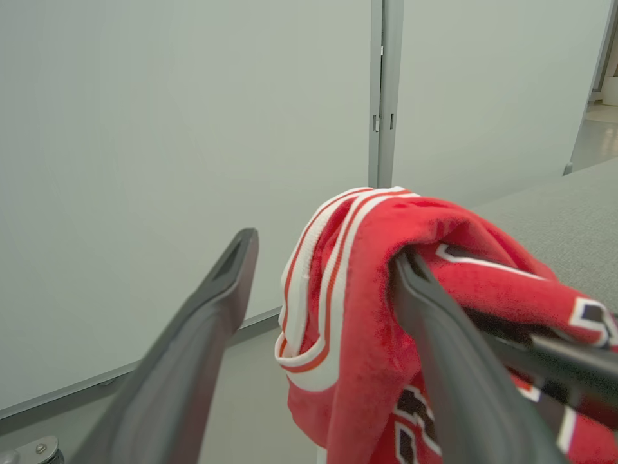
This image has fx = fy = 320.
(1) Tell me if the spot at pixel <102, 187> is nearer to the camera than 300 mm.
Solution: no
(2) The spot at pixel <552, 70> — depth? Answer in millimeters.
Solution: About 930 mm.
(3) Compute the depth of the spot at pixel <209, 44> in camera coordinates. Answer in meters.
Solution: Approximately 0.484 m.
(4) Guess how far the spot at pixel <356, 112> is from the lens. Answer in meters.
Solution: It's roughly 0.662 m from the lens.
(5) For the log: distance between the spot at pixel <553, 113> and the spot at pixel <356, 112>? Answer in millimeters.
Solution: Somewhere around 822 mm.
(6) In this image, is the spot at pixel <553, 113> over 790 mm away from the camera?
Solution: yes
